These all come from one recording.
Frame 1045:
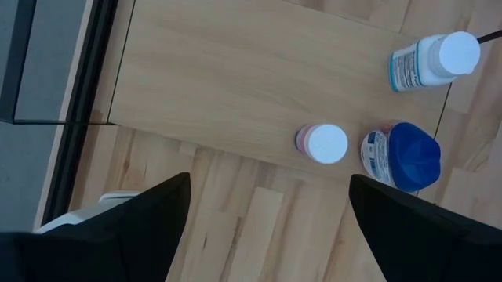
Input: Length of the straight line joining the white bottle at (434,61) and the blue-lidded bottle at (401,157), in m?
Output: 0.098m.
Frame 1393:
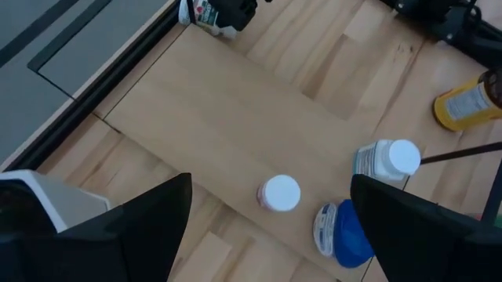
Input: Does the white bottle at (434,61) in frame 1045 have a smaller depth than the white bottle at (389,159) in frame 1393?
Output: Yes.
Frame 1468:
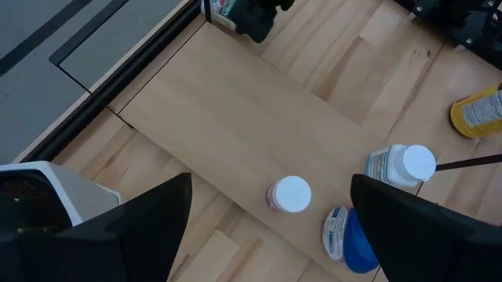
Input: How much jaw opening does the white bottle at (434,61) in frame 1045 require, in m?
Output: 0.050m.
